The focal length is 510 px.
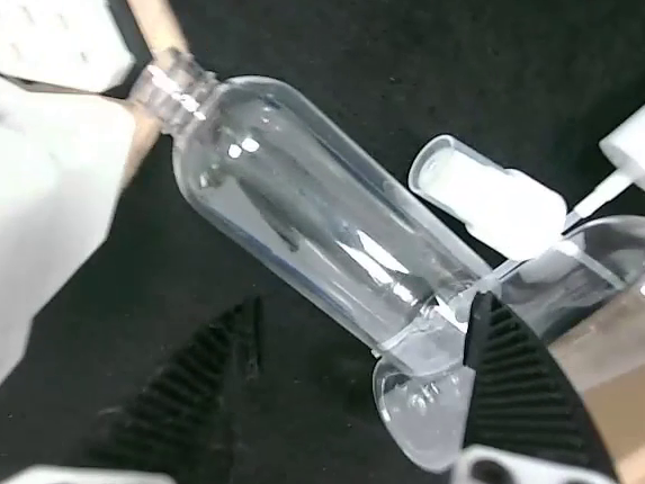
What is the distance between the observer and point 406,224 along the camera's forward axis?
0.169m

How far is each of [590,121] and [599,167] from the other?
16mm

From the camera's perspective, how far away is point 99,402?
0.214 m

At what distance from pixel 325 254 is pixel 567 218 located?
0.083m

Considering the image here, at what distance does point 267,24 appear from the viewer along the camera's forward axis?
15.2cm

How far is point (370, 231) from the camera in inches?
6.60

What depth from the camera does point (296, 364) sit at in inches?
7.85

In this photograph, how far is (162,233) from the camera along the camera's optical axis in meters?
0.181

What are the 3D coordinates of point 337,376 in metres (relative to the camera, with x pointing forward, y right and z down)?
(0.202, 0.006, 0.054)

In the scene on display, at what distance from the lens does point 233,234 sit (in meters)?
0.176

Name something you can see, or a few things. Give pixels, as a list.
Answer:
- uncapped bottle (302,216)

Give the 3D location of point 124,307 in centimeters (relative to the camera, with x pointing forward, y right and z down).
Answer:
(19.3, -7.5, 2.5)

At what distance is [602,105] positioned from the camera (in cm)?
15.9

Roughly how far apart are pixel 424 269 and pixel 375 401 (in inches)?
2.54

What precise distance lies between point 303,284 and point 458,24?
0.097m
